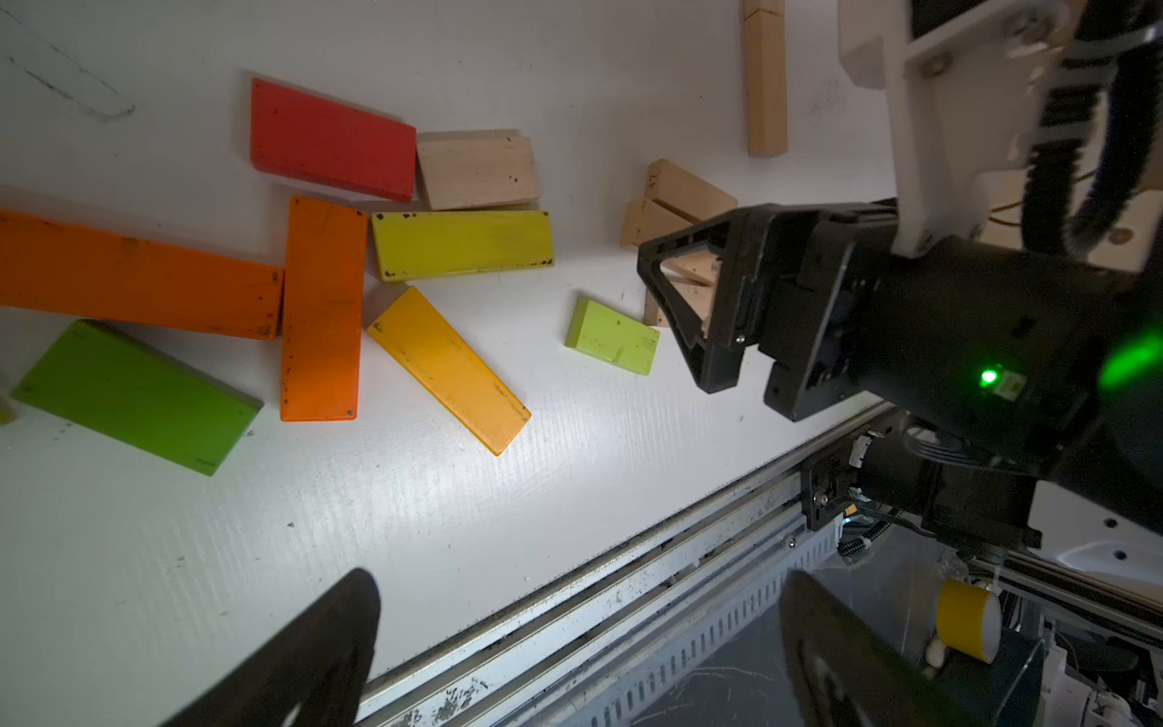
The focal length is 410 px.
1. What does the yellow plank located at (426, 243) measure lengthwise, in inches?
3.4 in
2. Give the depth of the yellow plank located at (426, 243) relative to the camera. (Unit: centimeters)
19.2 cm
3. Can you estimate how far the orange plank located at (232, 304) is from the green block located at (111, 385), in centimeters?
4.5 cm
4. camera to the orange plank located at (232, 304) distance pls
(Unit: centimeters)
15.8 cm
